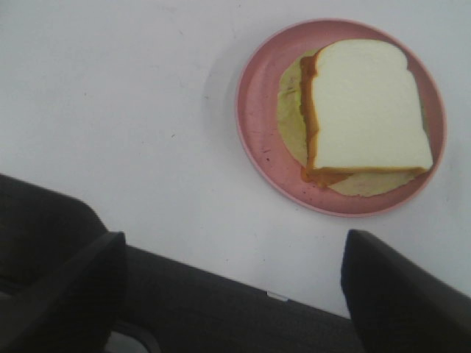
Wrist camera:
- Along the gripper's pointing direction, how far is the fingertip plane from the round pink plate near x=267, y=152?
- 0.244 meters
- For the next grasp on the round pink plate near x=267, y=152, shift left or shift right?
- right
